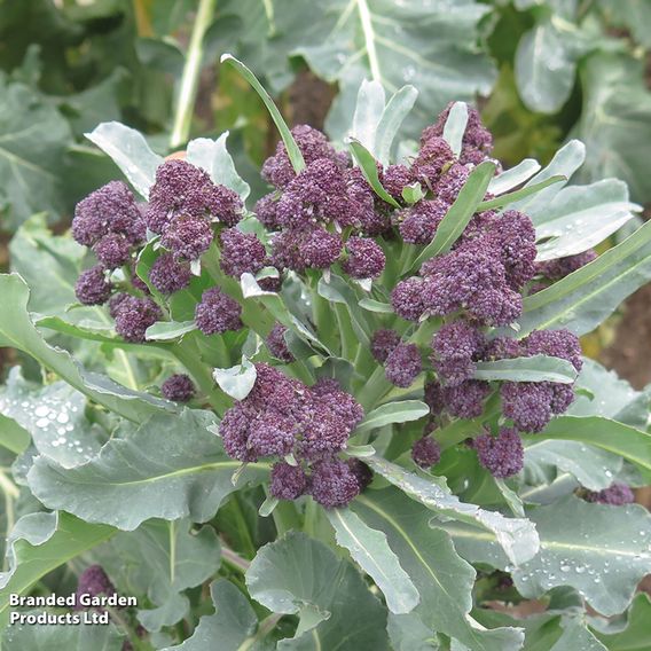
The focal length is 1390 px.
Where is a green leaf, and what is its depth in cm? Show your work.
Position in the image: (147, 476)
Opposite edges: (32, 492), (264, 464)
Apparent span = √((264 − 32)² + (492 − 464)²) = 234 px
Real span ≈ 11.9 cm
Depth = focal length × real span / apparent span = 1390 × 11.9 / 234 = 70.7 cm
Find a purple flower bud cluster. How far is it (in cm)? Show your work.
Position in the image: (298, 436)
Opposite edges: (248, 395), (362, 488)
Apparent span = √((362 − 248)² + (488 − 395)²) = 147 px
Real span ≈ 6.9 cm
Depth = focal length × real span / apparent span = 1390 × 6.9 / 147 = 65.2 cm
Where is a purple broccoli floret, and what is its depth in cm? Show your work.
Position in the image: (456, 351)
Opposite edges: (446, 385), (465, 322)
Apparent span = √((465 − 446)² + (385 − 322)²) = 66 px
Real span ≈ 3.1 cm
Depth = focal length × real span / apparent span = 1390 × 3.1 / 66 = 65.3 cm
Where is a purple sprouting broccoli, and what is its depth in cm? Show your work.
Position in the image: (189, 197)
Opposite edges: (149, 193), (242, 205)
Apparent span = √((242 − 149)² + (205 − 193)²) = 94 px
Real span ≈ 4.5 cm
Depth = focal length × real span / apparent span = 1390 × 4.5 / 94 = 66.5 cm
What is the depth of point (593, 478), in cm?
79.2
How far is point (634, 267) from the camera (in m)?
0.750
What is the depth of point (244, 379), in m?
0.632
